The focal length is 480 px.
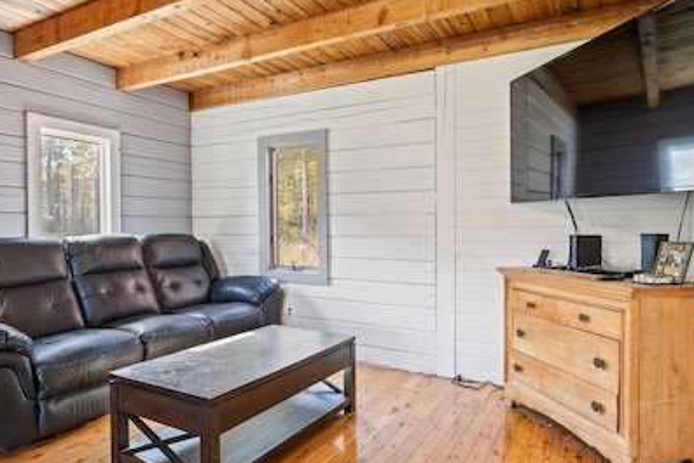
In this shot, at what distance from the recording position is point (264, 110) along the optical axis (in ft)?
15.2

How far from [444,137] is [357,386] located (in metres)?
1.98

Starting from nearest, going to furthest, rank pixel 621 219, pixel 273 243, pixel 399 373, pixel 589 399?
pixel 589 399 < pixel 621 219 < pixel 399 373 < pixel 273 243

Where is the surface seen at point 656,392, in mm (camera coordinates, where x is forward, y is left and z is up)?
(2182, -1368, -720)

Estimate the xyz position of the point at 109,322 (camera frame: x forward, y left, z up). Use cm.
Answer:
(342, 173, -67)

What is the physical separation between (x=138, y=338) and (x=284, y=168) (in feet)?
7.27

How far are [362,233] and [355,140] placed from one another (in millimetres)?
786

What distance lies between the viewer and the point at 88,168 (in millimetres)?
4098

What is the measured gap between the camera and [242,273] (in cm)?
481

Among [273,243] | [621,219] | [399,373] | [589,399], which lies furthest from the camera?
[273,243]

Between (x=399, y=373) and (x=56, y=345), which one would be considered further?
(x=399, y=373)

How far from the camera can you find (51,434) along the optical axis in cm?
248

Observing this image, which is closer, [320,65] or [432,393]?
[432,393]

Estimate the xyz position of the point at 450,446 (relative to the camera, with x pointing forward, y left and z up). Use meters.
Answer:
(2.54, -0.54, -1.15)

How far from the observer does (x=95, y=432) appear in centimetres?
265

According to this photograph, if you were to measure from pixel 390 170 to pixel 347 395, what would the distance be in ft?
6.15

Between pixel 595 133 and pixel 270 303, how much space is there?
9.01ft

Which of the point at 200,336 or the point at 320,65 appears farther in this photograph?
the point at 320,65

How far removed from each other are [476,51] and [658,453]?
2.74 m

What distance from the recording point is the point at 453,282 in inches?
146

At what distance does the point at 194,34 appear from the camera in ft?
11.9

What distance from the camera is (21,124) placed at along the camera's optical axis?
139 inches

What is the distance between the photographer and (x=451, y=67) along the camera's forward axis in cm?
373
